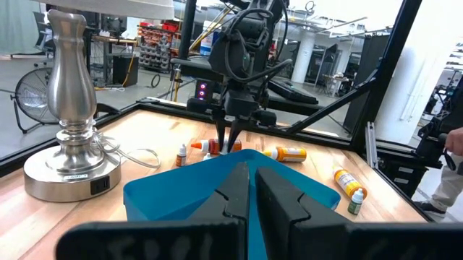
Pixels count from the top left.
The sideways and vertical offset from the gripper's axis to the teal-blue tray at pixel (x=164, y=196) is 0.109 m left and 0.144 m down.
